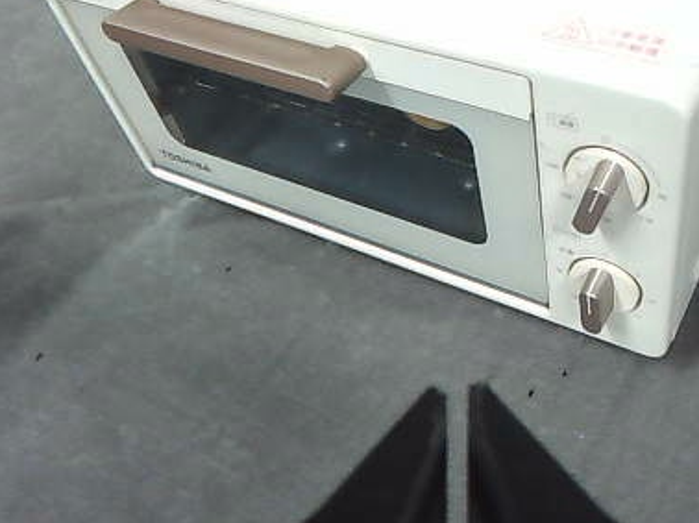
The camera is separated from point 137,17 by 0.413 metres.
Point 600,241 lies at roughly 0.367 metres from the camera.
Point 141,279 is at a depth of 0.567 metres.
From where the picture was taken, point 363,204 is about 0.480 metres away.
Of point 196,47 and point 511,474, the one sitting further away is point 196,47.
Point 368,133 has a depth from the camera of 0.470 metres.
